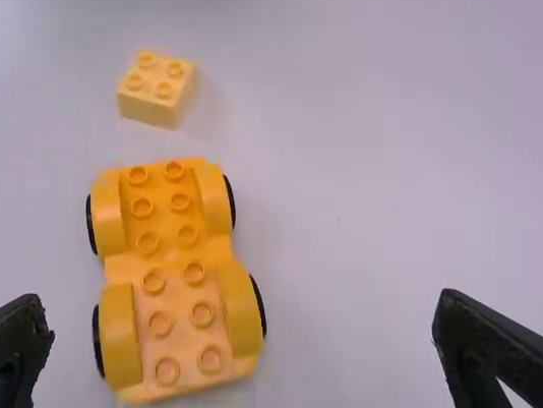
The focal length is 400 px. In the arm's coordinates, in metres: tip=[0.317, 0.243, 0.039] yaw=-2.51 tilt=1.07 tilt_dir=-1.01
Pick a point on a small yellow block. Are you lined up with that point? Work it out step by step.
Small yellow block: pixel (157, 86)
Where the gripper would land, going straight down: (220, 357)
Error right in the image ~ -0.036 m
Error up in the image ~ 0.128 m
Image right, in the arm's axes = (cos(yaw), sin(yaw)) = (cos(-2.51), sin(-2.51)) = (-0.807, -0.590)
Image up, in the arm's axes = (-sin(yaw), cos(yaw)) = (0.590, -0.807)
Move = error right * image right + error up * image up = -0.036 * (-0.807, -0.590) + 0.128 * (0.590, -0.807) = (0.105, -0.082) m
New position = tip + move = (0.317, 0.243) + (0.105, -0.082) = (0.422, 0.161) m
Distance to move = sqrt(0.105**2 + (-0.082)**2) = 0.133 m
Lined up (within 0.02 m)? 0.133 >= 0.02, so no
